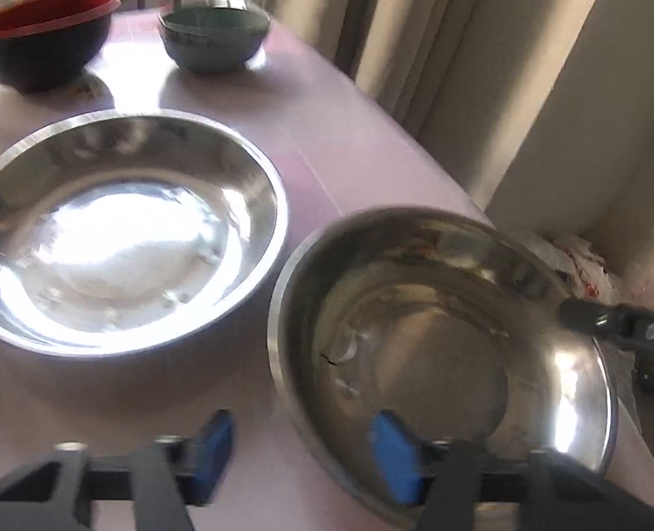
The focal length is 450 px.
Input: What's the distance from my viewpoint to the lilac tablecloth at (330, 147)? Use meters.
Output: 0.355 m.
Input: What distance separates the larger steel bowl at (114, 231) from the camera? Use meters.
Output: 0.238 m.
Input: Depth of the small steel bowl at (450, 338) from the viewer? Use meters.
Output: 0.240 m.
Input: Please tell me the depth of the spot at pixel (210, 33) as seen from the camera. Use meters.
Output: 0.359 m.
Input: Depth estimate for the spot at pixel (56, 131), please. Use meters.
Output: 0.240 m.
